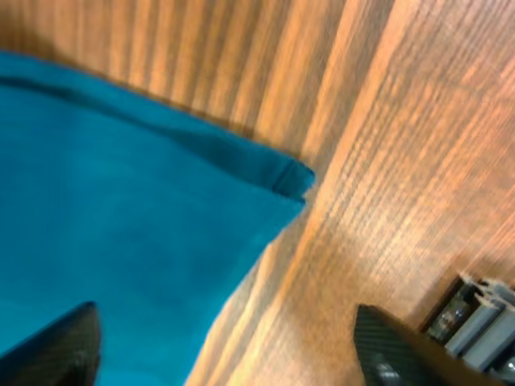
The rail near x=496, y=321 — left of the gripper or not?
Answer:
No.
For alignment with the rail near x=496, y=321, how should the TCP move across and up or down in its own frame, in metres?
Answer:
Shift 0.122 m right and 0.050 m down.
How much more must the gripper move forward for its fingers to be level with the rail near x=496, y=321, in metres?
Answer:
0.050 m ahead.
